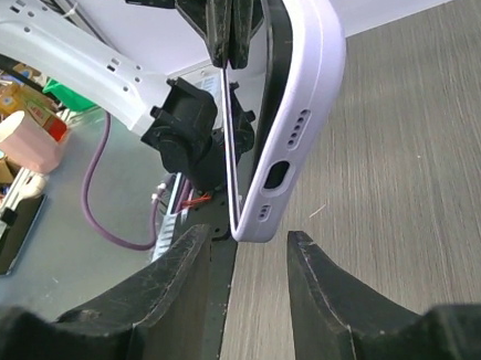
What about the phone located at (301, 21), within 13 cm of the jaw tips? Yes or no? yes
